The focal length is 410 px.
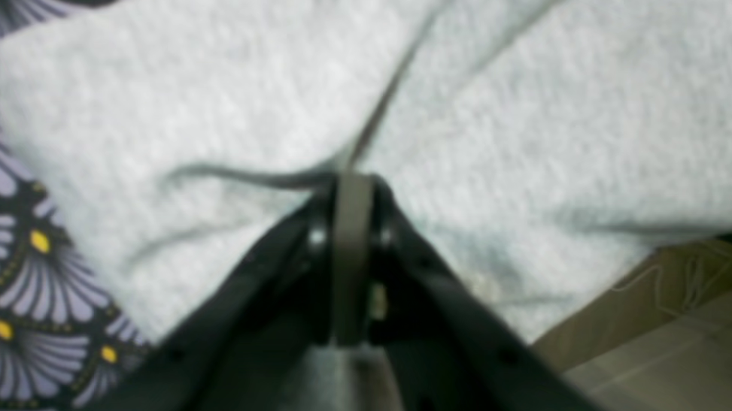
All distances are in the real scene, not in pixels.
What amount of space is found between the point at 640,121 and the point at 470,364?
0.119 m

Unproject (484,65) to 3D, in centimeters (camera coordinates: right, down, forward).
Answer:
(3.4, -4.0, 12.3)

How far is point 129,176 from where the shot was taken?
0.318ft

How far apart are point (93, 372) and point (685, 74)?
21.1 centimetres

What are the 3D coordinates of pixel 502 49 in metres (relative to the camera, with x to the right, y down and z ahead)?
(0.040, -0.046, 0.125)

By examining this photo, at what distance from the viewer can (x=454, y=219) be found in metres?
0.121

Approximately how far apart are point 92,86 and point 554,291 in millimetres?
141

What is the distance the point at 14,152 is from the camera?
9.2cm

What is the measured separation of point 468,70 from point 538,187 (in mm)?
40

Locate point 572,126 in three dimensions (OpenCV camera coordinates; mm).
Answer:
(64, -25, 133)

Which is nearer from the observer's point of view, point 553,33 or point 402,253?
point 402,253

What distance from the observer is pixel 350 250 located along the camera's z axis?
3.86 inches

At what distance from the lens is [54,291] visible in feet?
0.345

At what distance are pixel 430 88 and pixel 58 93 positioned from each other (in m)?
0.091

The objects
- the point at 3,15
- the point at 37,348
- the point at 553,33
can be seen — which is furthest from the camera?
the point at 553,33

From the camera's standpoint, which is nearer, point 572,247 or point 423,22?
point 423,22

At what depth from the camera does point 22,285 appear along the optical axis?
10.2 cm

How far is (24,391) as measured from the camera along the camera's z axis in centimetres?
11.0

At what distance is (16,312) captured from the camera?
10.3 centimetres

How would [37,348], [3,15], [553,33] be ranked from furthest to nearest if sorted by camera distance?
[553,33]
[37,348]
[3,15]

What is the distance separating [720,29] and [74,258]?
211 millimetres

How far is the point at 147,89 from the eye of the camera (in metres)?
0.096
